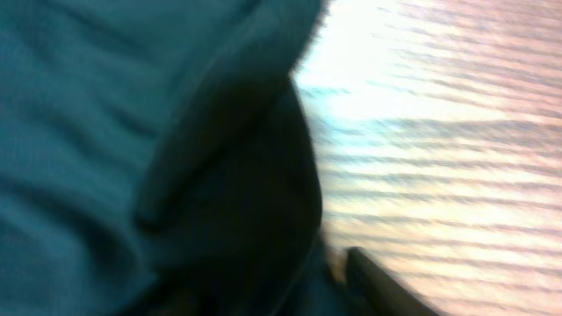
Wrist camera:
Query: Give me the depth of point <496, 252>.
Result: ~0.131 metres
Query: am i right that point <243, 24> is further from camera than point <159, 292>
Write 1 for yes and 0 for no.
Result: 1
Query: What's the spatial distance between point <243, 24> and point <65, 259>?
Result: ~0.132 metres
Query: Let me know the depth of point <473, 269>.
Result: ~0.132 metres
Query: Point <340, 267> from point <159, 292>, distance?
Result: ~0.093 metres
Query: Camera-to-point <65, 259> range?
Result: ~0.129 metres
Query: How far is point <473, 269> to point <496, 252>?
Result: ~0.013 metres
